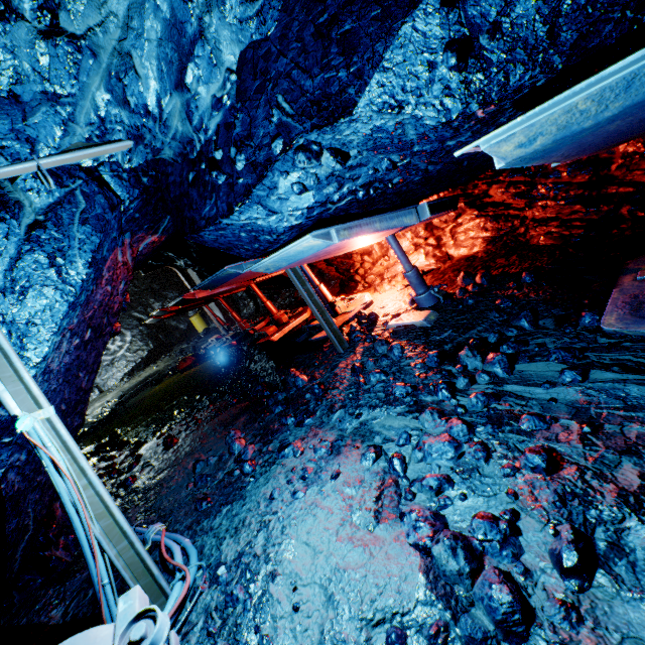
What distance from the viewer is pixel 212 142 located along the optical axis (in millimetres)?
2895

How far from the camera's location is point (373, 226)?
3.82 m

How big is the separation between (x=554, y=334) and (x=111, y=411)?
539 inches

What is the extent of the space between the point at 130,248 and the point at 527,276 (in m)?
5.37

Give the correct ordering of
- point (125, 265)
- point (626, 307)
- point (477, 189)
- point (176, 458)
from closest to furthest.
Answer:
point (626, 307)
point (125, 265)
point (176, 458)
point (477, 189)

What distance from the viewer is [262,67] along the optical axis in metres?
2.29

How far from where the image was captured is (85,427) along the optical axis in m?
11.4

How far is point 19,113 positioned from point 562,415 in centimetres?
459

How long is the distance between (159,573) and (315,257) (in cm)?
380

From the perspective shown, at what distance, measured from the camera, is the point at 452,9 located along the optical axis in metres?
1.50

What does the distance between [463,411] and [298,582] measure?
205 cm

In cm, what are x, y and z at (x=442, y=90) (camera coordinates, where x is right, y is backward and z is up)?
(67, -179, 129)

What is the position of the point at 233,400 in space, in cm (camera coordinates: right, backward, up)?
(-180, -651, -158)

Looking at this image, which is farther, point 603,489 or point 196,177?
point 196,177

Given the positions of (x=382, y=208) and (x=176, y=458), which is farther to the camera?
(x=176, y=458)

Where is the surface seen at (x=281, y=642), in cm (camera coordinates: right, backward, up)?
(-27, -211, -209)

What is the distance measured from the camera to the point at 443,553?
2111 mm

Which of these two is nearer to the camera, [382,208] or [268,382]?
[382,208]

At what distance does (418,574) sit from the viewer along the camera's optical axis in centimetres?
210

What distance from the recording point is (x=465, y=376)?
140 inches

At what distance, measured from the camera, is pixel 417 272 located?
5375mm

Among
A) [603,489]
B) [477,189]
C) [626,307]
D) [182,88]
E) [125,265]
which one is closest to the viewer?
[603,489]

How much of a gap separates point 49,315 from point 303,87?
271 cm
